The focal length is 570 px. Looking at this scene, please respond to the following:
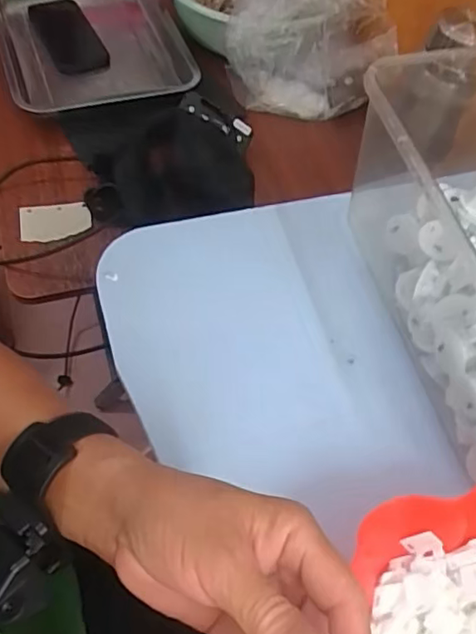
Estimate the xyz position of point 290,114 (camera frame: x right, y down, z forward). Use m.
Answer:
(0.075, -0.291, 0.835)

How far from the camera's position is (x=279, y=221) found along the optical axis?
49.7 centimetres

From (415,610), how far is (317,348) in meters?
0.193

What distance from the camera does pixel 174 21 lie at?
871mm

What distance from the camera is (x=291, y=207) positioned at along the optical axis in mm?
508

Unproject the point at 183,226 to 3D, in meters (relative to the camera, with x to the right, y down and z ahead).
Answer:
(-0.047, -0.077, 0.485)

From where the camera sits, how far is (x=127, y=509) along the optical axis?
0.252m

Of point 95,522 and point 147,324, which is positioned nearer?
point 95,522

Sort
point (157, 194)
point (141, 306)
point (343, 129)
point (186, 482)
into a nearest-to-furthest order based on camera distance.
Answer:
point (186, 482) < point (141, 306) < point (157, 194) < point (343, 129)

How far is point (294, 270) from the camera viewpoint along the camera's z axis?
47.7 centimetres

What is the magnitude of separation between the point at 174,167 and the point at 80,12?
412 millimetres

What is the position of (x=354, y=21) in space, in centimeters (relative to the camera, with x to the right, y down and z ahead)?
(15.9, -40.5, 80.1)

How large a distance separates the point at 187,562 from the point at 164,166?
538 mm

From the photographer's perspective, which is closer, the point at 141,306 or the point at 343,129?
the point at 141,306

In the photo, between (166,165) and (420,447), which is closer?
(420,447)

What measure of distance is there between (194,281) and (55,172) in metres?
0.363

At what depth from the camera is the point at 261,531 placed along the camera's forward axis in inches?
9.63

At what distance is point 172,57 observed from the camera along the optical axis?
863 millimetres

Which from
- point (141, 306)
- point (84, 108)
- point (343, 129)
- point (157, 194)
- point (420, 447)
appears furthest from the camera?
point (343, 129)

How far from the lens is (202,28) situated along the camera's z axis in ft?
2.750

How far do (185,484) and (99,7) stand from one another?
0.915 m

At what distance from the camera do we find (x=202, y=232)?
19.20 inches

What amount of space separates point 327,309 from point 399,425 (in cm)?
10.5
